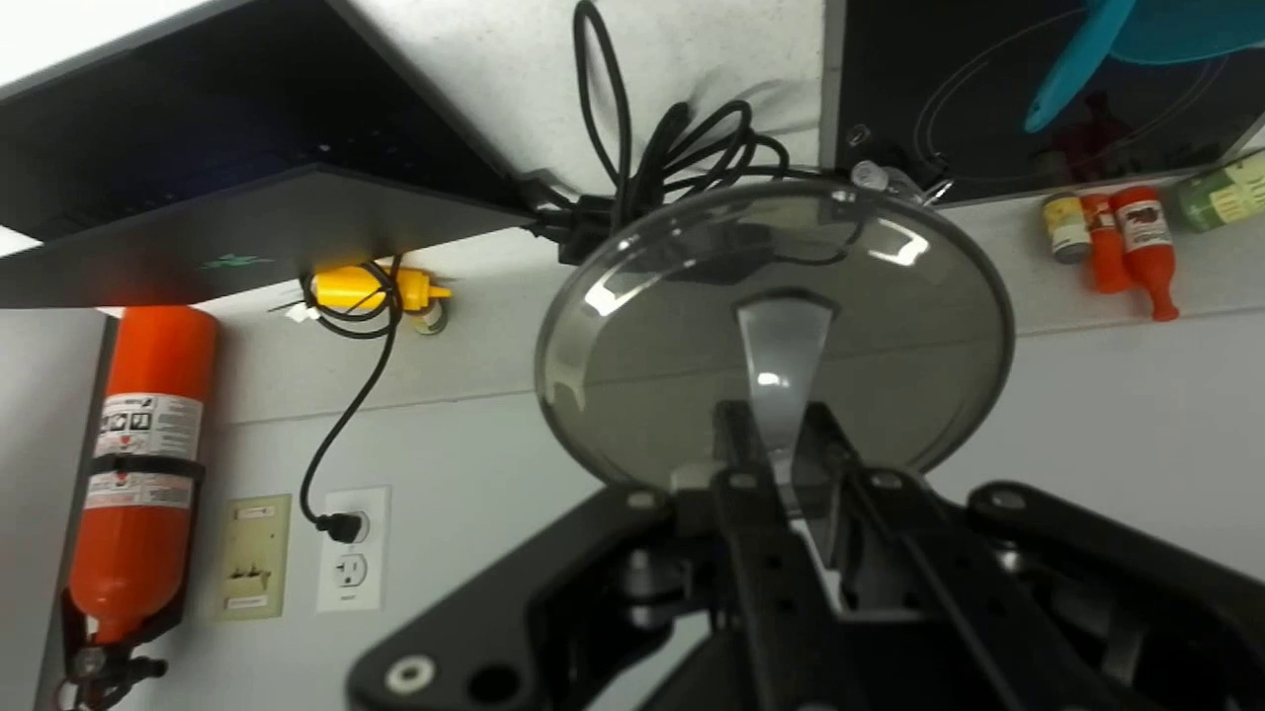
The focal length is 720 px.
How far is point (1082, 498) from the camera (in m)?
0.57
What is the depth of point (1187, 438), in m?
0.56
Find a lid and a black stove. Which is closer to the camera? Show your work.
Lid: at (638, 349), depth: about 17.3 cm
Black stove: at (946, 60), depth: about 43.0 cm
Depths: 17.3 < 43.0
Closer to the camera: lid
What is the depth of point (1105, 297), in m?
0.59
